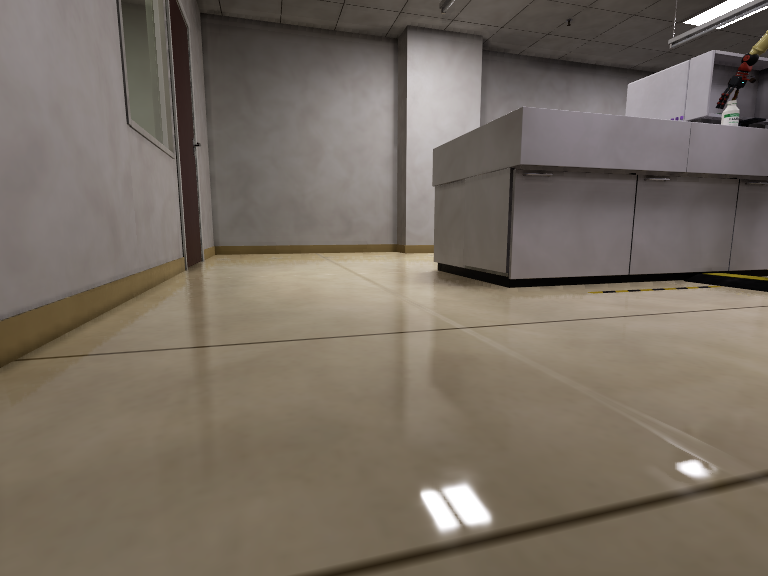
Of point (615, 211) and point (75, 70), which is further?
point (615, 211)

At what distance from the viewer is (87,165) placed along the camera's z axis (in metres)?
1.422

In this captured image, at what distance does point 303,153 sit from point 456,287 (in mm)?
3416

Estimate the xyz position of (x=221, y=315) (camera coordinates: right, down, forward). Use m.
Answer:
(-0.575, 0.097, 1.455)

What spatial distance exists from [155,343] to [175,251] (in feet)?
6.062

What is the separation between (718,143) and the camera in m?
2.230

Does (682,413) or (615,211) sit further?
(615,211)

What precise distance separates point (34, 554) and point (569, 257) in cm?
223.2

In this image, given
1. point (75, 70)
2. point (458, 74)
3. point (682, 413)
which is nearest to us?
point (682, 413)

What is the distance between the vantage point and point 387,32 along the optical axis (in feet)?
15.810

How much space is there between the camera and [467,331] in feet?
4.037

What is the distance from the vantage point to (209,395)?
0.760 meters

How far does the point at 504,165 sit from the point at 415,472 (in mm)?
1832

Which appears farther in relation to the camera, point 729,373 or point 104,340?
point 104,340

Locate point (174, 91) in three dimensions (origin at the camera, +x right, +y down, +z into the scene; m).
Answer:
(-1.434, -1.345, 2.814)

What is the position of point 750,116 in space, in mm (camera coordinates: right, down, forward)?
(2601, -1217, 2918)

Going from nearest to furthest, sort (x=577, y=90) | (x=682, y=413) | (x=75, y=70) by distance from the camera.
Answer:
(x=682, y=413), (x=75, y=70), (x=577, y=90)

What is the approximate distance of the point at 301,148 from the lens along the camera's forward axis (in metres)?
4.845

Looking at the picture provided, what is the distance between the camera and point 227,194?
15.405 ft

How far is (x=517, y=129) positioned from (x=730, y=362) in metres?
1.355

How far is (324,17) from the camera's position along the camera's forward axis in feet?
14.686

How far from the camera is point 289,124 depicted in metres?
4.773

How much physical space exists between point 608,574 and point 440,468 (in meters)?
0.208
